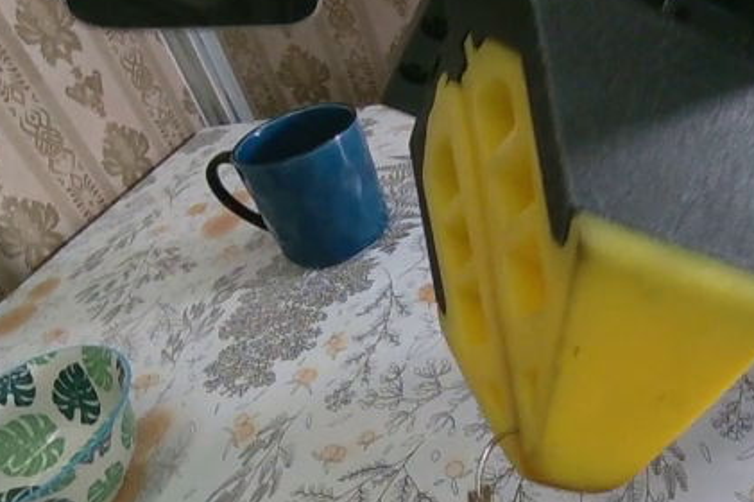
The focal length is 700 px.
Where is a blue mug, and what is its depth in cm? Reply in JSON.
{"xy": [305, 180], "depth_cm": 44.3}
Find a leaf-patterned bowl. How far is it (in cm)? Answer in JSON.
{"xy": [8, 441], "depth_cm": 38.3}
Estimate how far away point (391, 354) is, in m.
0.401
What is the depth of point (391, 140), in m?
0.634
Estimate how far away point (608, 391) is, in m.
0.090
